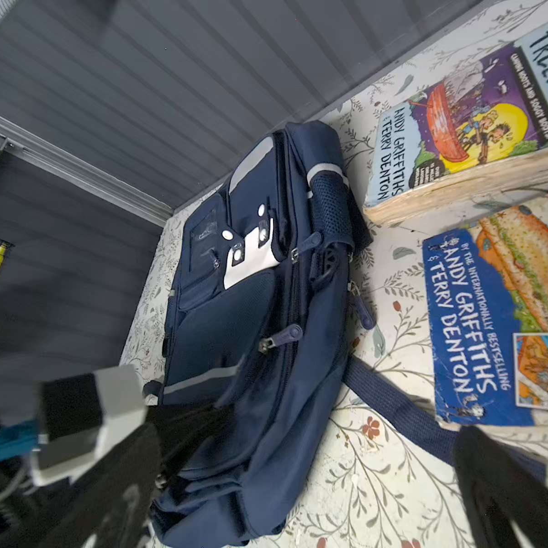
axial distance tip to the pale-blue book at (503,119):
19.0cm
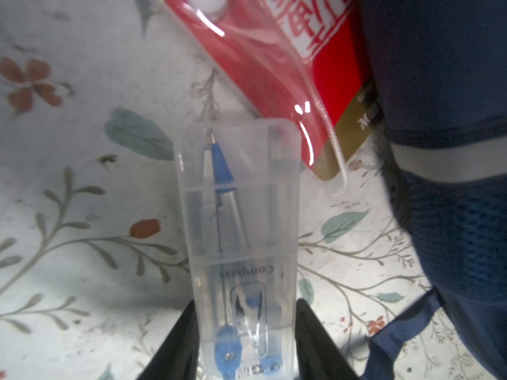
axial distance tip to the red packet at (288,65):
2.5cm
